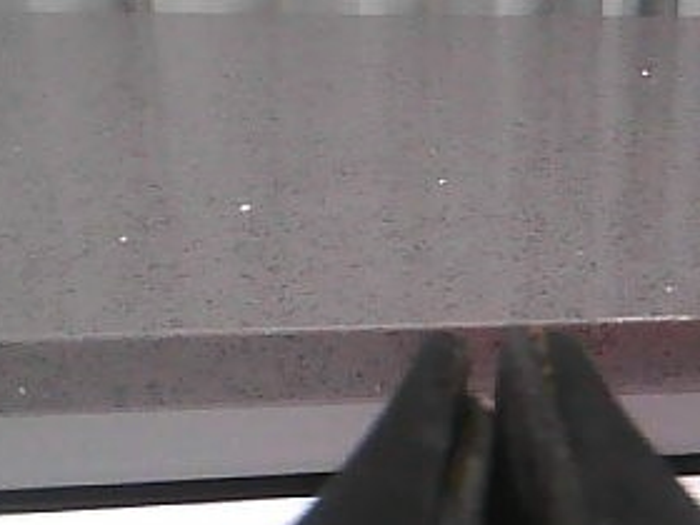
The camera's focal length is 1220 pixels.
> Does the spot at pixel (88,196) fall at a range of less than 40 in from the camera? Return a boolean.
true
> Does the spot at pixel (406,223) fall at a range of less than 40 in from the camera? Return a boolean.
true
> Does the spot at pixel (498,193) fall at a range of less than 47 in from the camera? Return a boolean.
true
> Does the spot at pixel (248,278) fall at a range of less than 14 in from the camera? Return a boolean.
false
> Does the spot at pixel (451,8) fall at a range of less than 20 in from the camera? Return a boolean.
false
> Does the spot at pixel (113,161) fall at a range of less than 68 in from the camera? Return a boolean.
true
